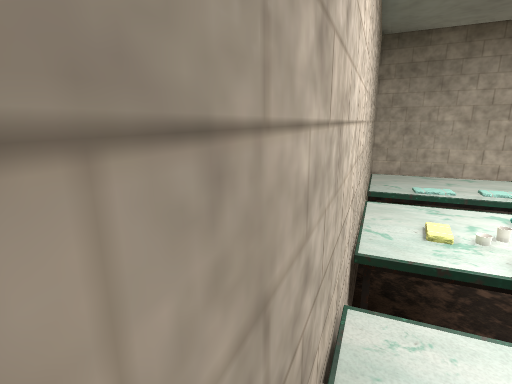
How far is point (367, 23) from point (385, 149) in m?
3.29

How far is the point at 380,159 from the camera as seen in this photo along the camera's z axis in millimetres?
4436

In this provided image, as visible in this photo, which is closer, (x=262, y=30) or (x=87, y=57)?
(x=87, y=57)

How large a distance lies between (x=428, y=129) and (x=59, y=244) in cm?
482.6

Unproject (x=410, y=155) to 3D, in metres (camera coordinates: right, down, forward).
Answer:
(2.312, -0.546, 4.261)

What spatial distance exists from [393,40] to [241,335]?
480.1 centimetres

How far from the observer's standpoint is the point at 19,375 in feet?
0.33

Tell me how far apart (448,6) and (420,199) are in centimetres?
210.7

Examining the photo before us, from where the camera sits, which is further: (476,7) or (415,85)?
(415,85)

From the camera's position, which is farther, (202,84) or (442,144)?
(442,144)

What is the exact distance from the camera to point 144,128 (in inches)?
5.66

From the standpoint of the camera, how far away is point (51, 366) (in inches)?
4.36

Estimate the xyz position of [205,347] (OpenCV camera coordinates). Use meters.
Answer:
(-0.039, 0.119, 0.219)

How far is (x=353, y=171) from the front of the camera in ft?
4.63

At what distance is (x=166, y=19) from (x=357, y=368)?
44.50 inches

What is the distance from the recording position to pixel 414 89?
4056mm

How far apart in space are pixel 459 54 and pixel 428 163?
147.1 cm

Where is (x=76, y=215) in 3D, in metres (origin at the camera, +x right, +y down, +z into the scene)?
(-0.072, 0.009, 0.115)

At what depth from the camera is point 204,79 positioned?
187 millimetres

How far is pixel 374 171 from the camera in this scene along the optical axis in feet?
14.80

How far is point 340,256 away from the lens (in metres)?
1.17

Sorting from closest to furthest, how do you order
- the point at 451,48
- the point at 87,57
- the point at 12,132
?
the point at 12,132 < the point at 87,57 < the point at 451,48

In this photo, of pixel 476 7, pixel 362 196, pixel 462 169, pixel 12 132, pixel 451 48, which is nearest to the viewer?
pixel 12 132
